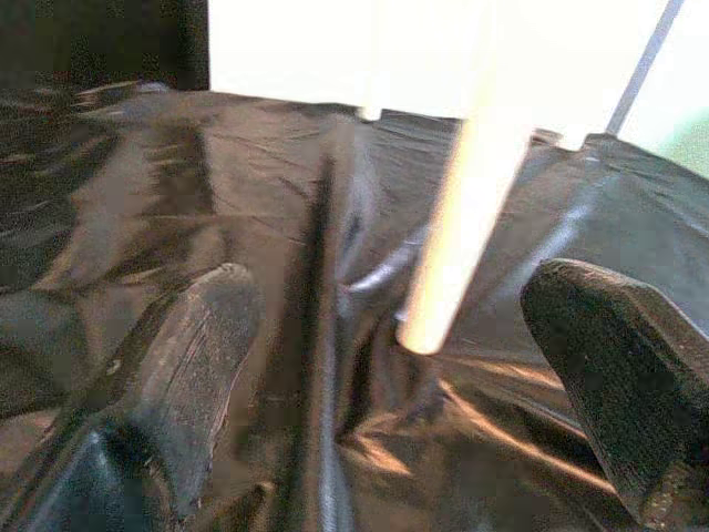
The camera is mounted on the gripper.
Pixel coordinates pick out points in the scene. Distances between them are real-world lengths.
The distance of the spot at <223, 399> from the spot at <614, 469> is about 6.7 cm.
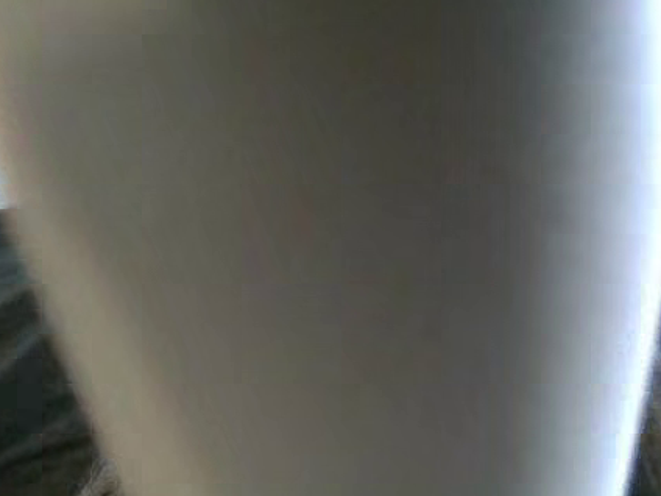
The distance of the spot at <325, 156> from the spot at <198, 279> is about 1.8 cm.
